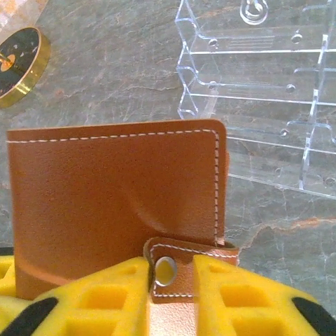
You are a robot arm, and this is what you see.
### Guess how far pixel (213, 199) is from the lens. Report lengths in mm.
90 millimetres

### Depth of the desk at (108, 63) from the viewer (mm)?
375 millimetres

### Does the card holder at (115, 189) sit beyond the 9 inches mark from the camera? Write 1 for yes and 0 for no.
0

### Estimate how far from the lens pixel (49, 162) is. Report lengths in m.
0.087 metres

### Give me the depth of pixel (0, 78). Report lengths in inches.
18.2 inches

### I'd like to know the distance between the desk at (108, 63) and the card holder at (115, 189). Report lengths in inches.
13.0 inches

